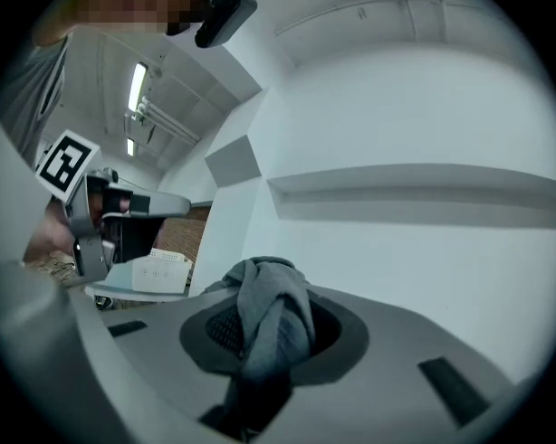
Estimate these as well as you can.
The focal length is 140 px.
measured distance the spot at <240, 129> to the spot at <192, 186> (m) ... 1.065
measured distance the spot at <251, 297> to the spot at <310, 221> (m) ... 0.548
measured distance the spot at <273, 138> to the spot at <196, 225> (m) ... 1.096
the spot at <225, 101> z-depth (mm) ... 1559
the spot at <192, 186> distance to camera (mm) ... 1317
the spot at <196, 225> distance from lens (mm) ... 1240
